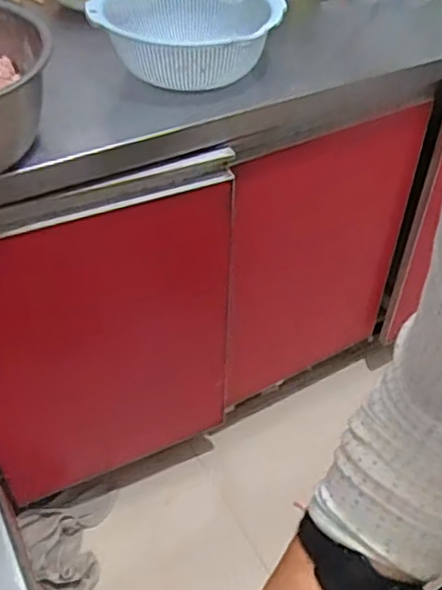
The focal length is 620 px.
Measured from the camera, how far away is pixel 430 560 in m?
0.38

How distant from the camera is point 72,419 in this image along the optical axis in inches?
40.99

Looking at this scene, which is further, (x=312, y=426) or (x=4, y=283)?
(x=312, y=426)

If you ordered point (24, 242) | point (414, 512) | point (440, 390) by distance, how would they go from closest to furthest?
point (440, 390)
point (414, 512)
point (24, 242)

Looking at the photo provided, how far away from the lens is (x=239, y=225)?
36.15 inches

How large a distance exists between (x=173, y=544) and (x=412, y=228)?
0.74 meters

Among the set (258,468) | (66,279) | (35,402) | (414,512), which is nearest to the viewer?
(414,512)

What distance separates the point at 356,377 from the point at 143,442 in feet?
1.82

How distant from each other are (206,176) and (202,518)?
73.6cm

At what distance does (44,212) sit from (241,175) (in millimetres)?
272

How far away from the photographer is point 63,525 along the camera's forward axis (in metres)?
1.16

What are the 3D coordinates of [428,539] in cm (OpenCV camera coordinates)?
(12.7, 14.9, 37.2)

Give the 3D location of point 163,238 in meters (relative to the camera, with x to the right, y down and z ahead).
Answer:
(-0.077, -0.076, 0.841)

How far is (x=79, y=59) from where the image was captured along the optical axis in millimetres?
772

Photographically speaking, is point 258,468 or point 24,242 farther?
point 258,468

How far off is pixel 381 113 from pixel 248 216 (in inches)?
9.78

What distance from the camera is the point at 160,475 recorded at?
1.26 meters

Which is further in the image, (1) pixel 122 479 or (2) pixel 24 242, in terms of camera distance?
(1) pixel 122 479

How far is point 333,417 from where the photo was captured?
1.37m

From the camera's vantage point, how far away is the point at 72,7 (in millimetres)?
908

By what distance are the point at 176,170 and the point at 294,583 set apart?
1.651ft

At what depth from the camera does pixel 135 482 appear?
124.0 centimetres

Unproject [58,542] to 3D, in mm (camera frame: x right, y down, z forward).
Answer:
(-291, 445, 1133)
